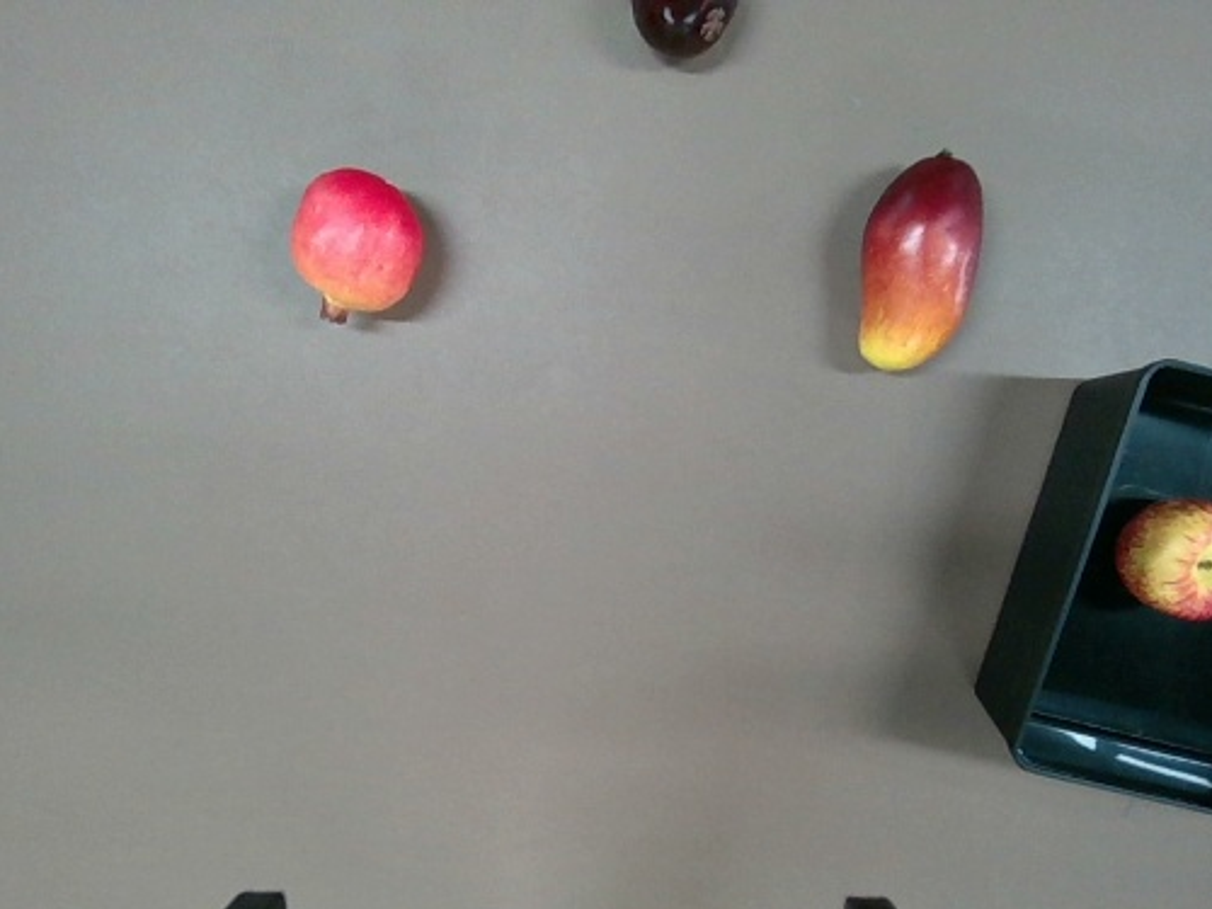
Is the long red-yellow fruit near (924,219)'s width bigger than 0.1 metres? Yes or no? No.
Need to know how long the long red-yellow fruit near (924,219) is before moving on. It measures roughly 0.12 metres.
Estimate the distance between the camera and the apple near (1188,556). Roughly 0.55 metres.
